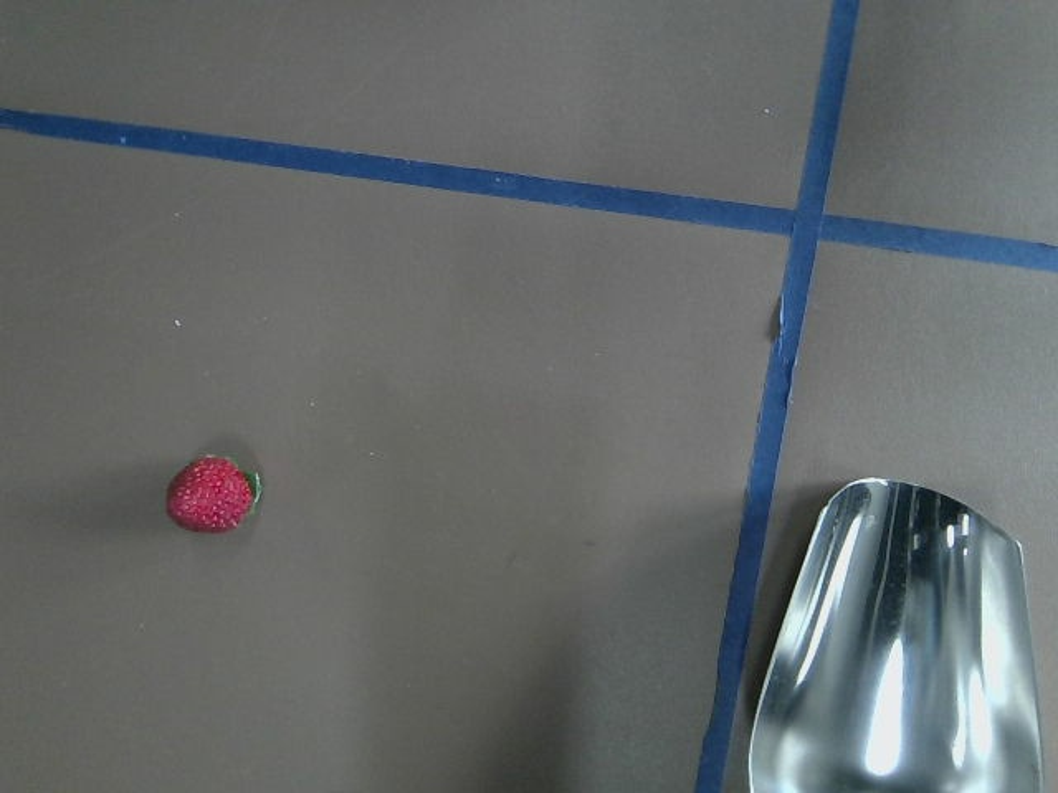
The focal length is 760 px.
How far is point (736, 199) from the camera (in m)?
0.299
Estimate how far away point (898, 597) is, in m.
0.279
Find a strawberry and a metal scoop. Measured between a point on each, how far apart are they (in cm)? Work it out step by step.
Strawberry: at (210, 494), depth ≈ 30.1 cm
Metal scoop: at (903, 645), depth ≈ 27.8 cm
Gap in the image plane ≈ 26.6 cm
Depth gap = 30.1 - 27.8 = 2.3 cm
Distance = √(gap in the image plane² + depth gap²) = √(26.6² + 2.3²) = 26.7 cm
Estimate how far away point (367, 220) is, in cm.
31.6
